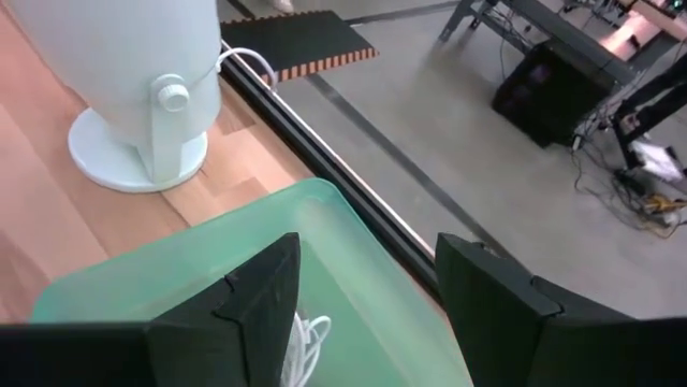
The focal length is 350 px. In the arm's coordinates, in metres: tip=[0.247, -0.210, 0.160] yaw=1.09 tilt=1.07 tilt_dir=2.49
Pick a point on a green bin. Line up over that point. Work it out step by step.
Green bin: pixel (354, 232)
Where the gripper would land: (279, 372)
Gap right in the picture ≈ 0.038 m
Gap up in the picture ≈ 0.089 m
Picture right, in the arm's axes = (cos(yaw), sin(yaw)) = (cos(1.09), sin(1.09)) = (0.462, 0.887)
Picture up, in the arm's axes = (-sin(yaw), cos(yaw)) = (-0.887, 0.462)
Move = gap right × picture right + gap up × picture up = 0.038 × (0.462, 0.887) + 0.089 × (-0.887, 0.462) = (-0.061, 0.075) m
New position = tip + move = (0.247, -0.210) + (-0.061, 0.075) = (0.186, -0.135) m
Length of the move = √((-0.061)² + 0.075²) = 0.097 m
Already lined up (within 0.02 m)? 0.097 ≥ 0.02, so no
